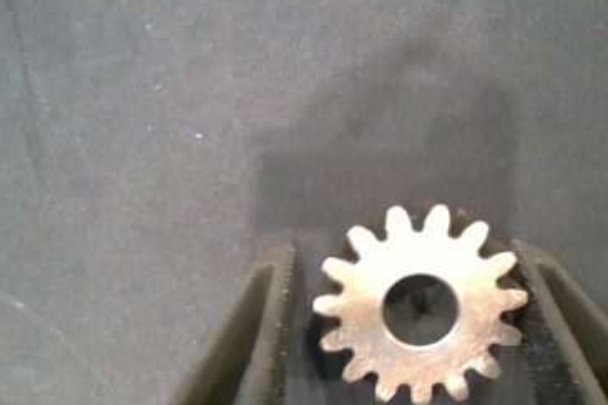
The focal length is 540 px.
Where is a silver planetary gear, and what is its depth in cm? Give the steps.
Location: (414, 253)
Edge pixels: (407, 383), (436, 206)
Apparent span = √((436 − 407)² + (383 − 206)²) = 179 px
Actual span ≈ 3.8 cm
Depth = focal length × actual span ÷ apparent span = 540 × 3.8 ÷ 179 = 11.5 cm
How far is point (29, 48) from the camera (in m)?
0.122
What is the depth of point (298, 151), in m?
0.124
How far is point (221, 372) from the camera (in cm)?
8.6
